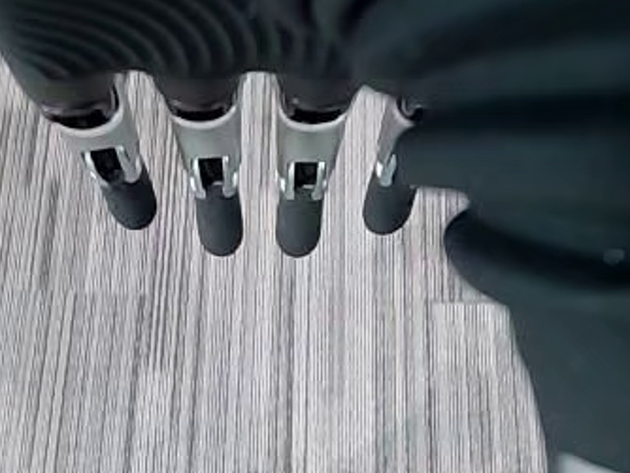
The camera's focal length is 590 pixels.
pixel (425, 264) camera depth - 63.8 cm
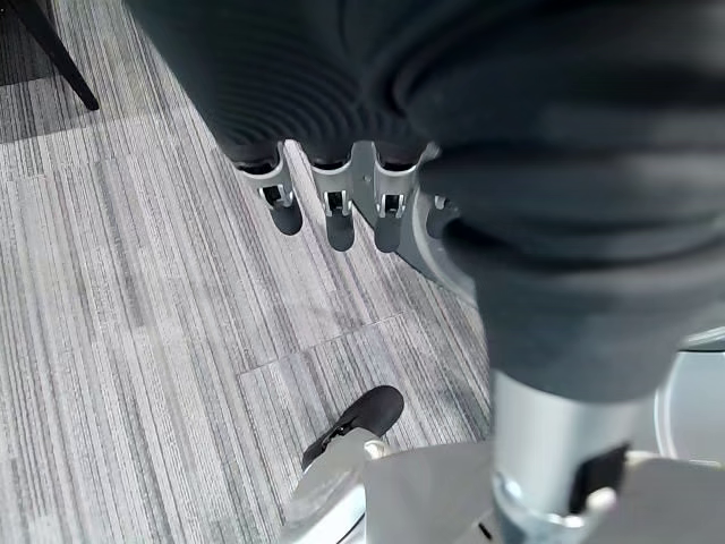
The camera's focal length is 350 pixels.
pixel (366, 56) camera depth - 6.1 cm
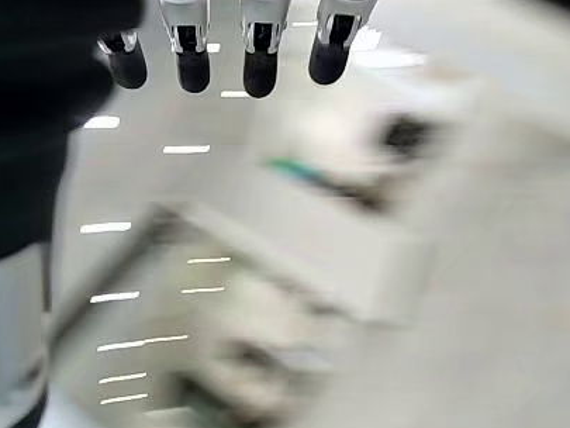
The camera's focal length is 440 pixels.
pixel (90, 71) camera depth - 5.8 cm
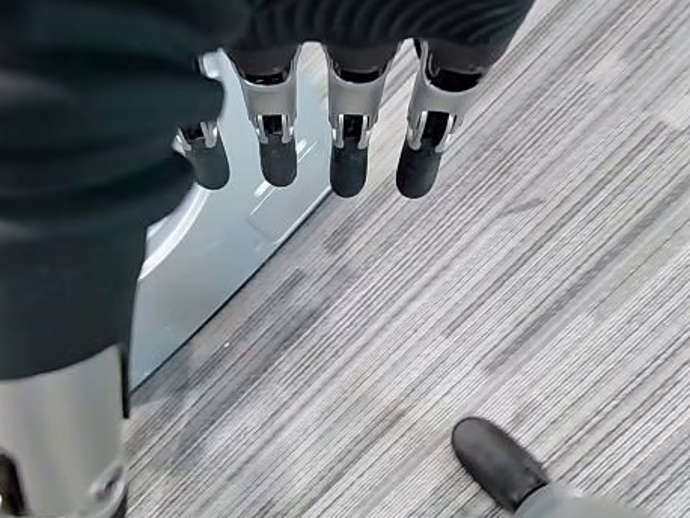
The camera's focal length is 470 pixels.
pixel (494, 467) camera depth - 51.1 cm
